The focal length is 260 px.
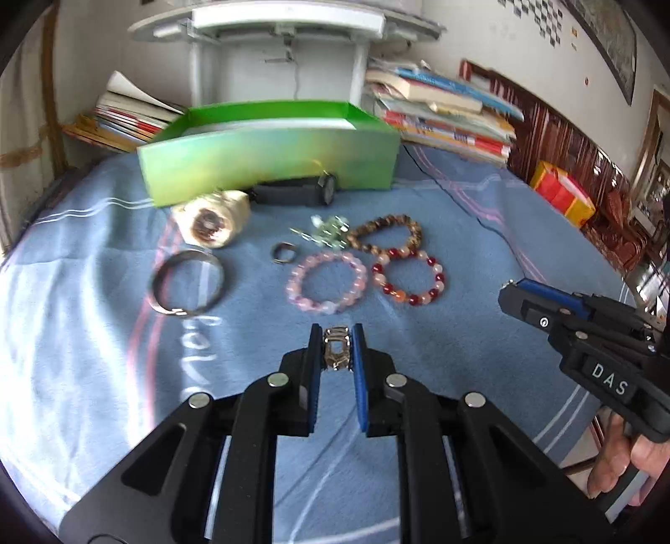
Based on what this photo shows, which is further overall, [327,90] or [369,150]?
[327,90]

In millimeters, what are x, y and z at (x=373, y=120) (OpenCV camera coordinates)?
(51, -190, 297)

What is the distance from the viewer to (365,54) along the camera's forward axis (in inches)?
15.85

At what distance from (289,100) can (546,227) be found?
45.9 centimetres

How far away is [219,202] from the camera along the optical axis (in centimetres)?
17.4

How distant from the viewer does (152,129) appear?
1.098 ft

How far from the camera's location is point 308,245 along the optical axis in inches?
8.13

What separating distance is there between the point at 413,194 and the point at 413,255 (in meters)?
0.12

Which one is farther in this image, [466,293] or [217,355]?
[466,293]

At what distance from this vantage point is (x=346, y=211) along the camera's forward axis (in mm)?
248

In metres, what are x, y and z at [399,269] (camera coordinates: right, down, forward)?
(0.051, 0.003, 0.198)

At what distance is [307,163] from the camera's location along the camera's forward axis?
0.24m

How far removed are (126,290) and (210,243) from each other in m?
0.08

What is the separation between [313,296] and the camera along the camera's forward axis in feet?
0.56

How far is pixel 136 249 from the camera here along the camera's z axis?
182mm

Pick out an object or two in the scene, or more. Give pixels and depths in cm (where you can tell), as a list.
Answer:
- openwork ring (336, 348)
- green box (268, 147): 21.9 cm

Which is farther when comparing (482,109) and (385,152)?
(482,109)

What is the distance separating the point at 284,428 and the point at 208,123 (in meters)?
0.43
